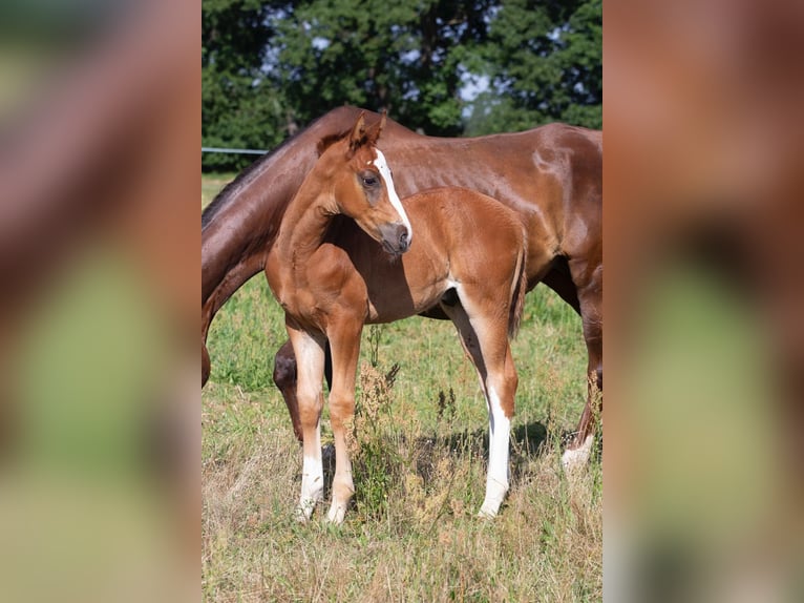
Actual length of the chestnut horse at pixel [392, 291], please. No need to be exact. Best guess, 1.2 metres.
